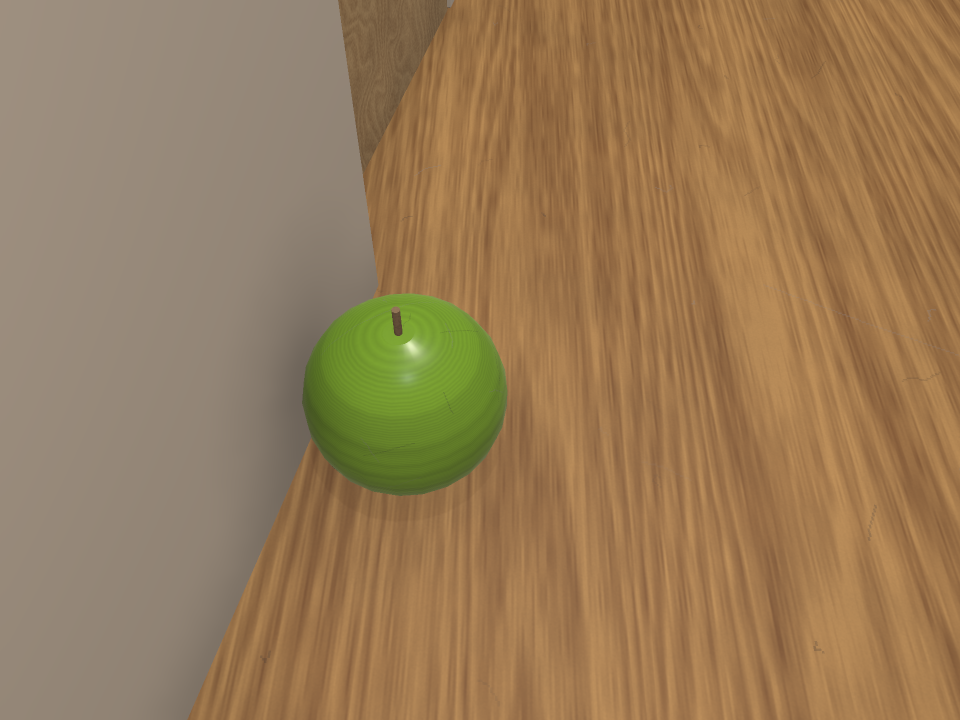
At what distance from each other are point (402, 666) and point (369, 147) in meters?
0.22

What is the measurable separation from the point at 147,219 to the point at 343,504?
0.13m

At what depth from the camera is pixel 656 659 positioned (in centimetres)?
24.9

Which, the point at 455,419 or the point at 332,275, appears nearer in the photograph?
the point at 455,419

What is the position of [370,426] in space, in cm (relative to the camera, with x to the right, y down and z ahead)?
(-3.1, 1.9, 24.2)

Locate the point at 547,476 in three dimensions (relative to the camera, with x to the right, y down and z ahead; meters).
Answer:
(0.023, 0.040, 0.288)

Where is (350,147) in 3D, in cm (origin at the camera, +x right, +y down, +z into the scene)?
(-4.4, -7.1, 28.4)

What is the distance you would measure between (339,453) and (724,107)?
281mm

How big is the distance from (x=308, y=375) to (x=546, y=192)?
0.17 metres

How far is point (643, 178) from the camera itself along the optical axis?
38.7 centimetres

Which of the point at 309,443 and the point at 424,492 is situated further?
the point at 309,443

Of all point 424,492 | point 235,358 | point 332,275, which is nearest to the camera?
point 235,358

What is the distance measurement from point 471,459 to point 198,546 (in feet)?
0.27

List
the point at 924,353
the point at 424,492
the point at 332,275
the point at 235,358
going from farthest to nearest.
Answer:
the point at 924,353
the point at 332,275
the point at 424,492
the point at 235,358

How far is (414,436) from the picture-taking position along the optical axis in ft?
0.80

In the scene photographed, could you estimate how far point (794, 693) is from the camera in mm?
242

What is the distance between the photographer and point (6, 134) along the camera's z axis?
0.433ft

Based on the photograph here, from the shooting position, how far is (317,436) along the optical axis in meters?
0.26

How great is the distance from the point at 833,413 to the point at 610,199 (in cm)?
13.6

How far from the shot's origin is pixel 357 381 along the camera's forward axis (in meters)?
0.24

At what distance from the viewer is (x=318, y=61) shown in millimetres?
245

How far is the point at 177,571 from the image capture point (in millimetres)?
216

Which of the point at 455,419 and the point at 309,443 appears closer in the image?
the point at 455,419
